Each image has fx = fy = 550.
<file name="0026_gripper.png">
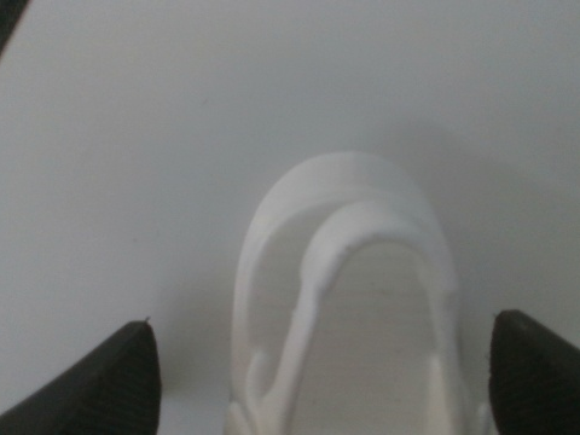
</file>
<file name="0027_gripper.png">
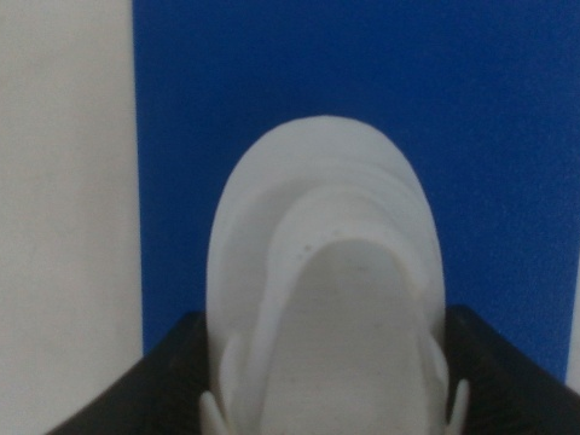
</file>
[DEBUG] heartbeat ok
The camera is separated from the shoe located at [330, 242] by 127 mm.
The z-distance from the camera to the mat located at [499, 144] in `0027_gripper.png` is 131 mm.
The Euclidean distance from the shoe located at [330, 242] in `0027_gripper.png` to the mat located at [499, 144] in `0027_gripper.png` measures 48 mm.
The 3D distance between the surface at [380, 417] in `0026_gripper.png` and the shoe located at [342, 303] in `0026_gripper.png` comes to 32 mm.
